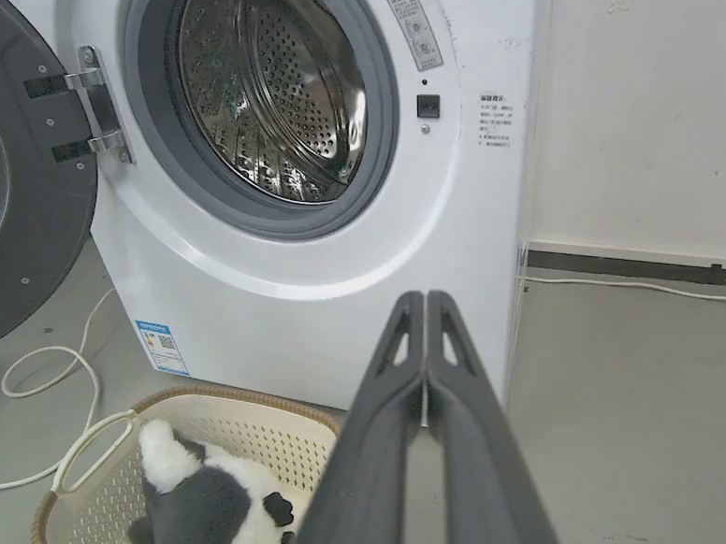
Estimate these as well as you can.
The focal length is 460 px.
distance camera to the surface at x=157, y=35: 55.8 centimeters.
d(the surface at x=154, y=157, the surface at x=157, y=35): 14.3 centimeters.
the surface at x=64, y=373 z-depth: 92.4 centimeters.
depth to the surface at x=28, y=106: 53.0 centimeters.
the surface at x=426, y=249 distance from viewpoint: 50.3 centimeters.
the surface at x=233, y=57 depth: 69.3 centimeters.
d_depth(the surface at x=154, y=157, the surface at x=220, y=543): 13.4 centimeters.
